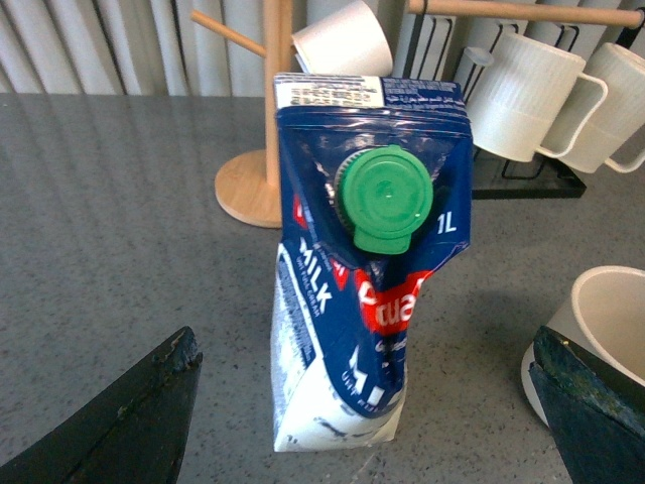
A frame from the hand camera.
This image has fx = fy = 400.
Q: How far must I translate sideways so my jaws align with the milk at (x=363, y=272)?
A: Right 0.3 cm
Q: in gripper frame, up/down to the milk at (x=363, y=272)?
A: Up 0.3 cm
